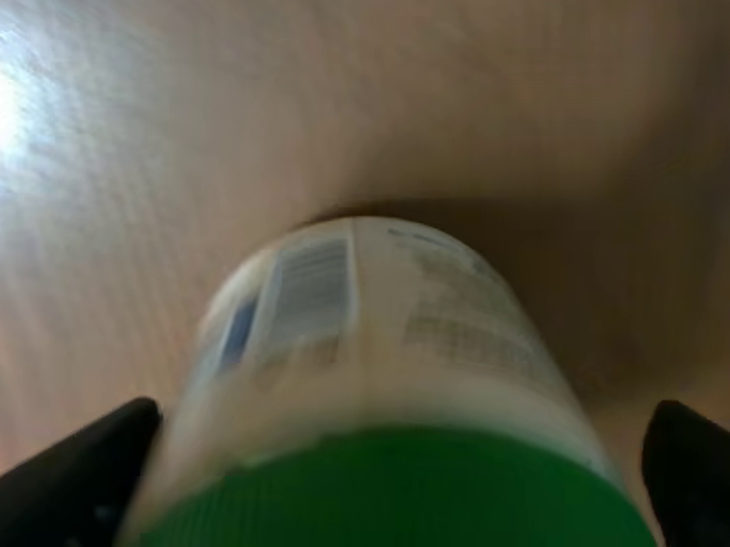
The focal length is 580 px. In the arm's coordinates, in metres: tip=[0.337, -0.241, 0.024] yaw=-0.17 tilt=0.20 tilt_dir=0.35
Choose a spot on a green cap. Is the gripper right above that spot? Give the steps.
Green cap: at (396, 503)
Going straight down, the gripper lands at: (369, 331)
Error right in the image ~ -0.004 m
Error up in the image ~ 0.020 m (as if seen from straight overhead; perspective puts the point's pixel below the landing spot)
Image right, in the arm's axes = (cos(yaw), sin(yaw)) = (cos(-0.17), sin(-0.17)) = (0.986, -0.169)
Image up, in the arm's axes = (-sin(yaw), cos(yaw)) = (0.169, 0.986)
Move = error right * image right + error up * image up = -0.004 * (0.986, -0.169) + 0.020 * (0.169, 0.986) = (-0.001, 0.020) m
Target = tip + move = (0.337, -0.241) + (-0.001, 0.020) = (0.336, -0.221) m
Length of the move = sqrt((-0.001)**2 + 0.020**2) = 0.02002 m
Lined up (within 0.02 m)? 0.02002 >= 0.02, so no
